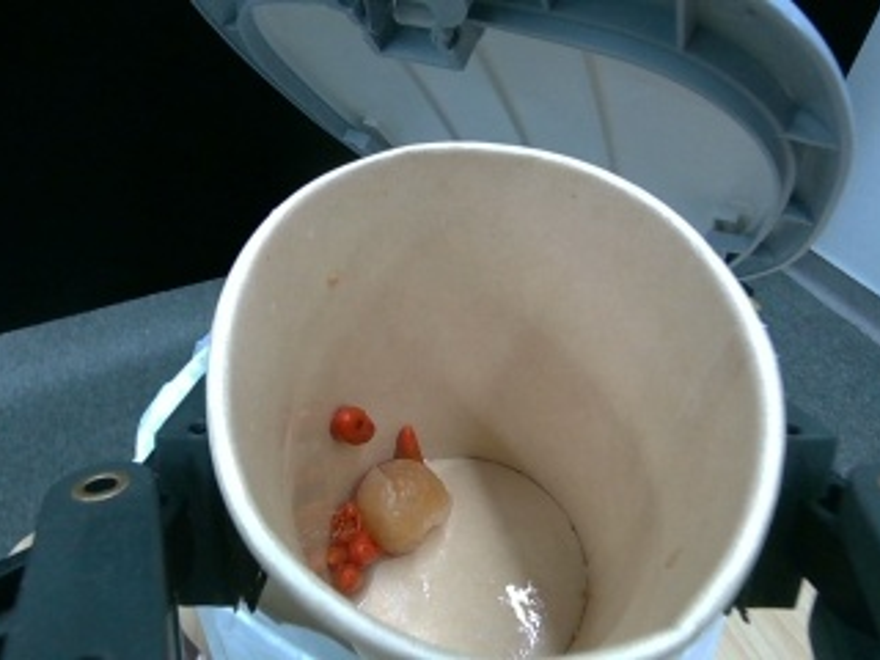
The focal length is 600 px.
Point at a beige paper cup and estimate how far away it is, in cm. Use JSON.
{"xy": [474, 292], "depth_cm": 12.4}
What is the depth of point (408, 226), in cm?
10.5
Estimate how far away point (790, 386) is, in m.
1.32
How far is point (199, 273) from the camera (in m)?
1.36
